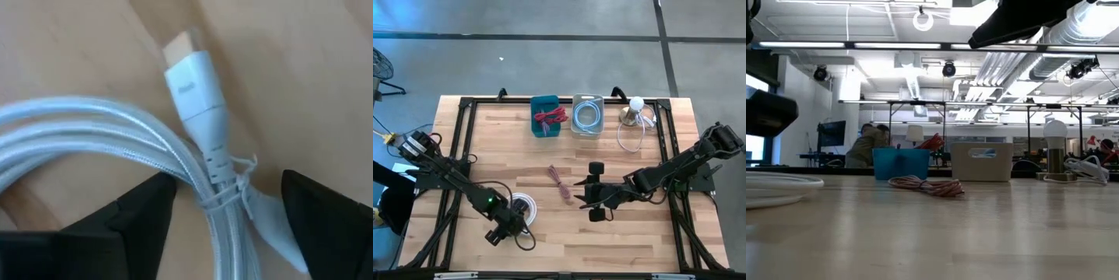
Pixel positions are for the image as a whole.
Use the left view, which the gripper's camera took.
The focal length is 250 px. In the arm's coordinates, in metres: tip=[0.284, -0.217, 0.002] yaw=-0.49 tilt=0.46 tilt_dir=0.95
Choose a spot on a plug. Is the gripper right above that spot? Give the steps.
Plug: pixel (192, 81)
Spot straight below the gripper: (228, 186)
Gap right in the picture ≈ -0.016 m
Gap up in the picture ≈ 0.037 m
Picture right, in the arm's axes = (cos(yaw), sin(yaw)) = (cos(-0.49), sin(-0.49)) = (0.882, -0.471)
Picture up, in the arm's axes = (-sin(yaw), cos(yaw)) = (0.471, 0.882)
Move = gap right · picture right + gap up · picture up = -0.016 · (0.882, -0.471) + 0.037 · (0.471, 0.882) = (0.003, 0.040) m
New position = tip + move = (0.284, -0.217) + (0.003, 0.040) = (0.287, -0.177) m
Length of the move = √(0.003² + 0.040²) = 0.040 m
Lined up (within 0.02 m)? 0.040 ≥ 0.02, so no
